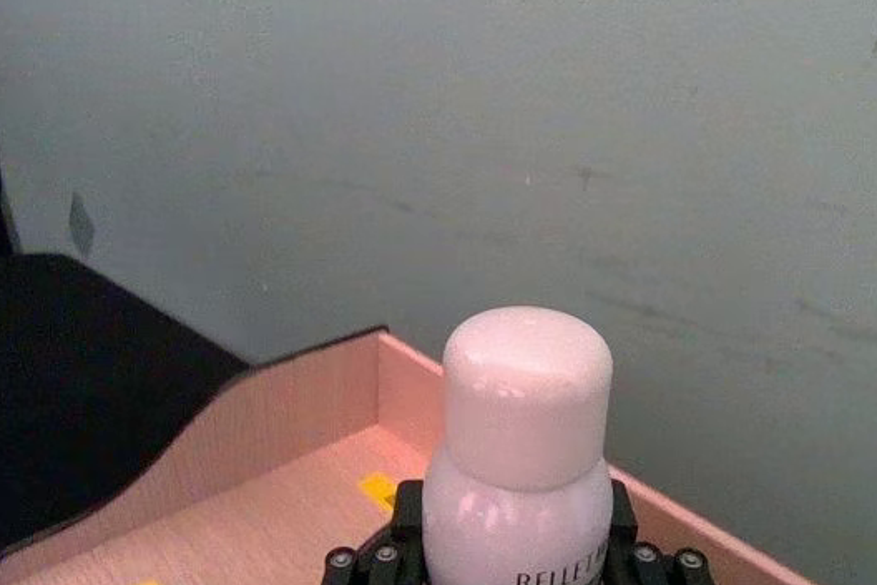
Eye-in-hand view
I'm about to grab the cap seen at (529, 389). How wide is it?
=> 3.1 cm
